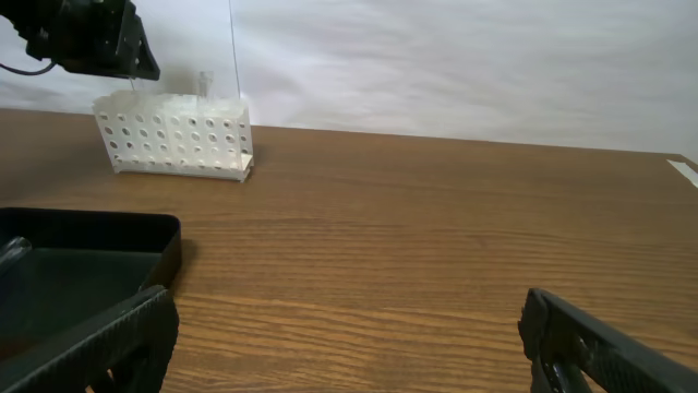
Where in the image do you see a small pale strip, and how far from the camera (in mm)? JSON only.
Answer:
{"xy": [683, 169], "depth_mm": 574}

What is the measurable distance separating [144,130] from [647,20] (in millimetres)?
710

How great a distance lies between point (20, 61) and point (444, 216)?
72.6cm

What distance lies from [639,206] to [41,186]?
777 mm

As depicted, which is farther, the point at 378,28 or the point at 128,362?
the point at 378,28

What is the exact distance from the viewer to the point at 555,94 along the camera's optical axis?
22.76 inches

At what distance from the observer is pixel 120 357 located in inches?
3.05

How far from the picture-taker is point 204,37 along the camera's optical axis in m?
0.558

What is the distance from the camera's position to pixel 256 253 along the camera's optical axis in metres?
0.363

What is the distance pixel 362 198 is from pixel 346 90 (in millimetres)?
226

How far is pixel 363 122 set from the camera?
2.042 ft

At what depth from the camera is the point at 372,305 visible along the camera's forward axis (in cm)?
31.6

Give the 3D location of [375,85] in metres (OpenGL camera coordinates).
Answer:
(0.047, 0.188, -0.587)

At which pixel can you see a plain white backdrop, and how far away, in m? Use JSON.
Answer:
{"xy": [459, 66], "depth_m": 0.562}

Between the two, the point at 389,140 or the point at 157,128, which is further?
the point at 389,140

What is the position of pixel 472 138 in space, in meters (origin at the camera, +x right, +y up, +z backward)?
(0.221, 0.109, -0.628)

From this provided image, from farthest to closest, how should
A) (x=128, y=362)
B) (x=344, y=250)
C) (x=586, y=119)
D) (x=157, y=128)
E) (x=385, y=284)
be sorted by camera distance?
1. (x=586, y=119)
2. (x=157, y=128)
3. (x=344, y=250)
4. (x=385, y=284)
5. (x=128, y=362)

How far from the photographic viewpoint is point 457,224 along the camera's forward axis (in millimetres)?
421

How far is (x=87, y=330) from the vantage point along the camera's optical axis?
0.242 ft
